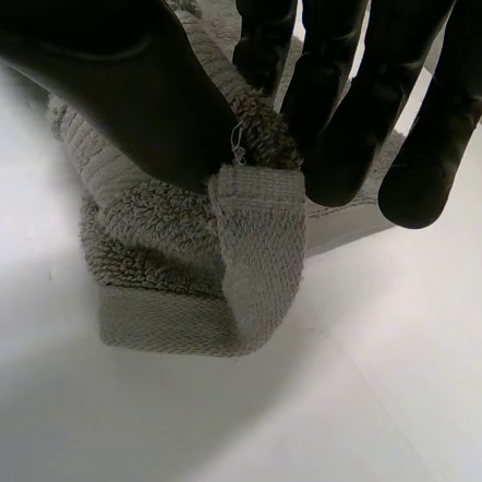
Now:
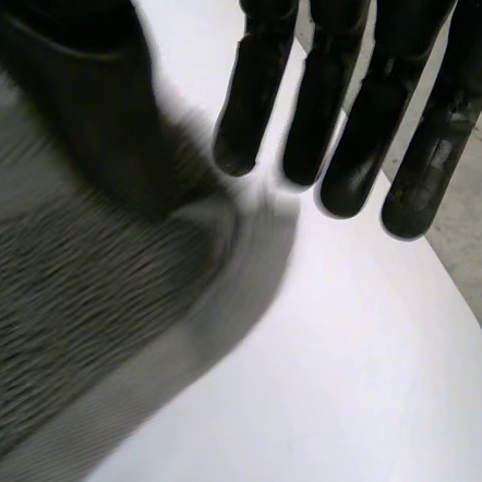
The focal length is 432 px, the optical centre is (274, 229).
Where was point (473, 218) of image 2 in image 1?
out of view
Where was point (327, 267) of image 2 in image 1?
out of view
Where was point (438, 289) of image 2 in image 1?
out of view
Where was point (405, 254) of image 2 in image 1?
out of view
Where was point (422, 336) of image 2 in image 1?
out of view
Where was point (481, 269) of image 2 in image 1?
out of view
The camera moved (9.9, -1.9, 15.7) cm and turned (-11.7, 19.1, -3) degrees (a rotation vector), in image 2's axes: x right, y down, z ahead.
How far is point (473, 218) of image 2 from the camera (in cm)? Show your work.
Match in image 1: out of view, so can't triangulate
Depth ≈ 50.1 cm
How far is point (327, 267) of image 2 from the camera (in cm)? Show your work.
Match in image 1: out of view, so can't triangulate
Depth ≈ 29.6 cm
